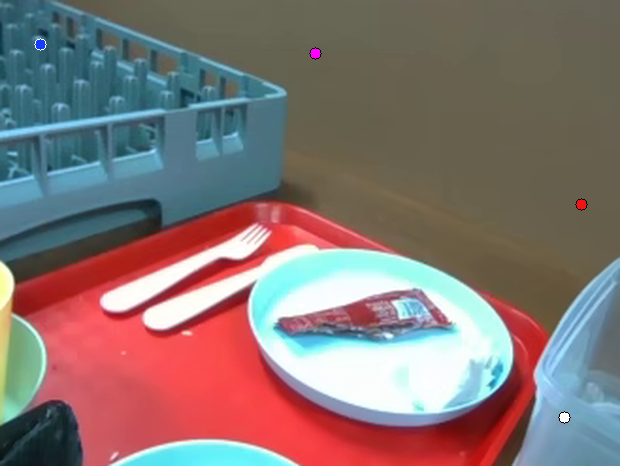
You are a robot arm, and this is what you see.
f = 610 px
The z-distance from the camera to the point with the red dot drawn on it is 57 cm.
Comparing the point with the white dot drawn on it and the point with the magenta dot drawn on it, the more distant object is the point with the magenta dot drawn on it.
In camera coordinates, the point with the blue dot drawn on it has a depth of 70 cm.
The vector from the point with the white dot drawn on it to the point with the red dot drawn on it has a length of 37 cm.
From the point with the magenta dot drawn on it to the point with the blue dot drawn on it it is 30 cm.
